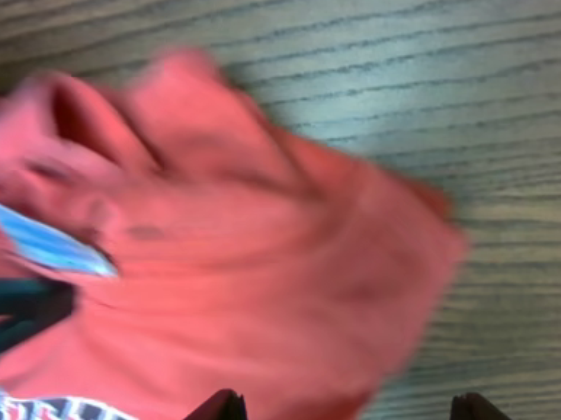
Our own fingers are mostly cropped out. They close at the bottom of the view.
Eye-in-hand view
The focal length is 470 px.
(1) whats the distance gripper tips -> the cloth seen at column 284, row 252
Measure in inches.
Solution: Approx. 4 inches
